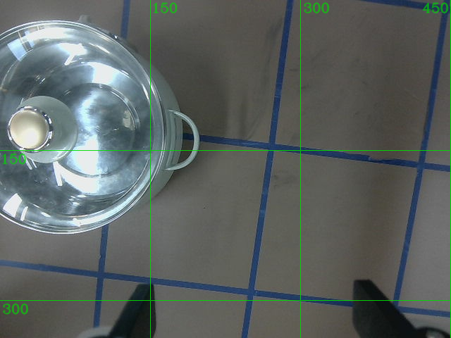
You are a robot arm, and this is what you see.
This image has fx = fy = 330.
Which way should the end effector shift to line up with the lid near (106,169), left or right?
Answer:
left
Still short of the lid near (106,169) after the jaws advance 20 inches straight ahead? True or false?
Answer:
false
